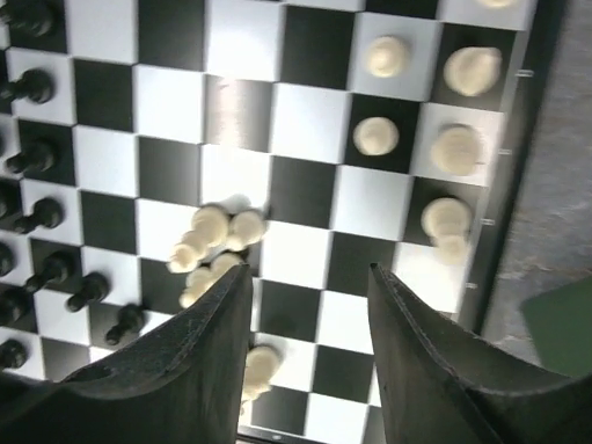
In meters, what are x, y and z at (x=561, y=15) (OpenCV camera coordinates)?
(0.100, -0.078, 0.182)

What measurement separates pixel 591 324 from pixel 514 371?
0.533 ft

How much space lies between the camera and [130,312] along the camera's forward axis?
26.6cm

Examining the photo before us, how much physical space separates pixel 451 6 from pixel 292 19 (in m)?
0.063

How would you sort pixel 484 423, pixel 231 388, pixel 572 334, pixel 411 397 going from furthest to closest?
pixel 572 334, pixel 231 388, pixel 411 397, pixel 484 423

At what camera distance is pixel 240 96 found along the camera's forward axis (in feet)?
0.717

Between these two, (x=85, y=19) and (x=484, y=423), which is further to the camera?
(x=85, y=19)

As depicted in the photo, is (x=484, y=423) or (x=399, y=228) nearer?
(x=484, y=423)

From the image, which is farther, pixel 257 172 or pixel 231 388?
pixel 257 172

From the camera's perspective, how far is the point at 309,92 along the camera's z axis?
8.33 inches

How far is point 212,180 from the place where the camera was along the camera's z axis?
0.771ft

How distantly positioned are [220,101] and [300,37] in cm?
4.5

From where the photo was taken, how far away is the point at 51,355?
29.6 cm

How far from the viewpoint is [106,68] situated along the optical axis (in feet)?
0.744

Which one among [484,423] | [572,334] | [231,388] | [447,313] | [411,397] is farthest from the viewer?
[447,313]

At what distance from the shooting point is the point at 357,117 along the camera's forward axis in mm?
211

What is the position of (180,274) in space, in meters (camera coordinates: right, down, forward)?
(-0.059, 0.027, 0.257)

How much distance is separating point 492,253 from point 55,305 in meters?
0.233

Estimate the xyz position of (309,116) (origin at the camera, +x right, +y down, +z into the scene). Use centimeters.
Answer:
(0.6, -4.5, 21.5)

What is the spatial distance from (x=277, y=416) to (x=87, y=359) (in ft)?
0.375

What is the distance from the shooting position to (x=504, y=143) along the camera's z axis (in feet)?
0.665

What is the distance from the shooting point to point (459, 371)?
2.80 inches
